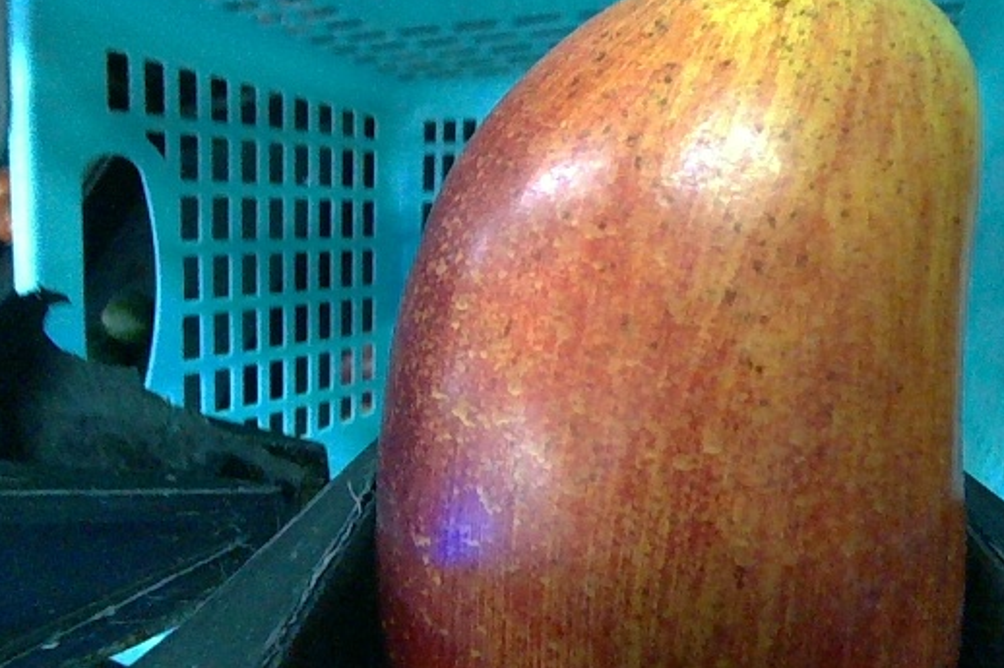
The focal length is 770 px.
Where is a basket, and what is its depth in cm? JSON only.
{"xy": [219, 35], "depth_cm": 34.0}
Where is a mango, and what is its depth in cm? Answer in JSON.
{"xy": [685, 363], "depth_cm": 6.1}
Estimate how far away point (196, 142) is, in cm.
35.0
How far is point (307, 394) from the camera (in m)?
0.418
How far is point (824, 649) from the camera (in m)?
0.062
